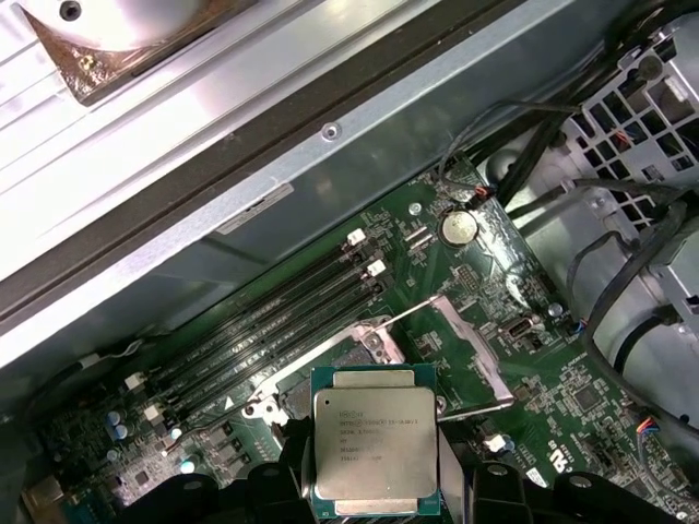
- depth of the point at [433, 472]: 14 centimetres
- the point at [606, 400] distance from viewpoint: 25 centimetres
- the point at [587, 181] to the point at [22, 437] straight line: 34 centimetres
